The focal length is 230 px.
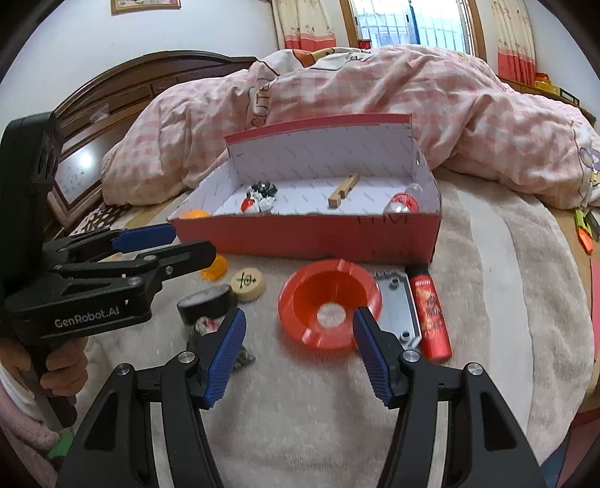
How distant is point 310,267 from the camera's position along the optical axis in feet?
0.565

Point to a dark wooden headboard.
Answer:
(124,90)

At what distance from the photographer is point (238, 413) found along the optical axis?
0.394 ft

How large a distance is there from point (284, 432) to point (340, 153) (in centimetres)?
31.4

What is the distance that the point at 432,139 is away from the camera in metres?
0.240

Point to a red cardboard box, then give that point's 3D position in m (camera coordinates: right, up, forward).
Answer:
(308, 237), at (0.006, 0.013, 0.192)

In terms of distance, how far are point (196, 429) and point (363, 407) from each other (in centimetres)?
10.5

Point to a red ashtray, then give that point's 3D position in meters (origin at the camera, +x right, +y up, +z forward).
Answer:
(330, 302), at (0.023, -0.039, 0.174)

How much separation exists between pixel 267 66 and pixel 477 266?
435mm

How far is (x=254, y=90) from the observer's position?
12.69 inches

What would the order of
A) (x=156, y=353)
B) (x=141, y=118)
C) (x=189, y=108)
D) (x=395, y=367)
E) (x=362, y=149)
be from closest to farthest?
(x=395, y=367) → (x=156, y=353) → (x=362, y=149) → (x=189, y=108) → (x=141, y=118)

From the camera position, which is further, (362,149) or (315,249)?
(362,149)

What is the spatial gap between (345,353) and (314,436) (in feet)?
0.196

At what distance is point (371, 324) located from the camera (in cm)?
9.7

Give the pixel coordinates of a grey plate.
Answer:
(399, 308)

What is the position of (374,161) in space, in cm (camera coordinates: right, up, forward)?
(10.1, 12.3, 28.6)

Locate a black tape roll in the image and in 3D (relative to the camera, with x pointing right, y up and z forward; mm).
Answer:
[206, 302], at (-66, -36, 151)

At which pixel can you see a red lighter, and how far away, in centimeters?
(431,314), 13.6 centimeters

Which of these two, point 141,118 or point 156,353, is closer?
point 156,353

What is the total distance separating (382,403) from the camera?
111 mm

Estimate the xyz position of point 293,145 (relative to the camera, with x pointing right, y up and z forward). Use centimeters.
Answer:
(-1.0, 15.3, 30.4)

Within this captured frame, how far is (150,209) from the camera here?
436 mm

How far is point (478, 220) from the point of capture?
19.9cm
